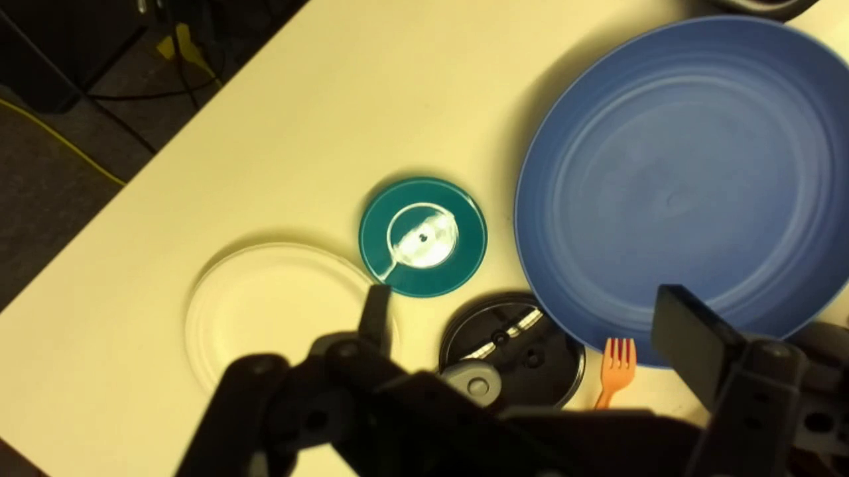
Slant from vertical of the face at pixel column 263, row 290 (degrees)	88
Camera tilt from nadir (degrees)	16
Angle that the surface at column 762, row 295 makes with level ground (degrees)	22
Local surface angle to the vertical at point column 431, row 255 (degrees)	87
